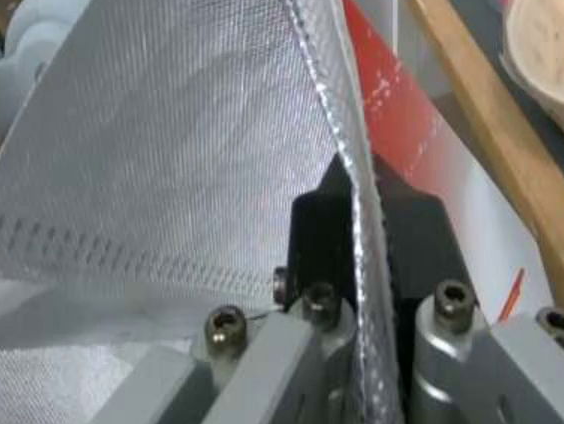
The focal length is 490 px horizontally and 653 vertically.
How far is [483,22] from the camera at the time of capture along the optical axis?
1.643 feet

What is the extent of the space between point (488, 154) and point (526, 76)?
0.272 feet

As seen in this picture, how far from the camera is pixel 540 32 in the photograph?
0.39m

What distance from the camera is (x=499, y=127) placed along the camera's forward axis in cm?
40.9

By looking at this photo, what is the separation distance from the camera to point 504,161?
39.0 cm

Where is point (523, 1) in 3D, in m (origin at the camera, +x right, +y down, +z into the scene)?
(0.212, -0.137, 0.398)

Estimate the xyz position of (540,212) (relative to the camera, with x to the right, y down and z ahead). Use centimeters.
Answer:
(19.5, 0.1, 35.0)

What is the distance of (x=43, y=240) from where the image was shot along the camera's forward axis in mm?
178

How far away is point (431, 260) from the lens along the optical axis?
0.10m

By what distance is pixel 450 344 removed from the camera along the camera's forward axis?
8.7 centimetres

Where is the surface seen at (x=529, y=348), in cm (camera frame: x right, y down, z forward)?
(3.9, 1.6, 7.5)

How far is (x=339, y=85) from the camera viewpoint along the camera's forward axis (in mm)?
113

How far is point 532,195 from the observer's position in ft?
1.18
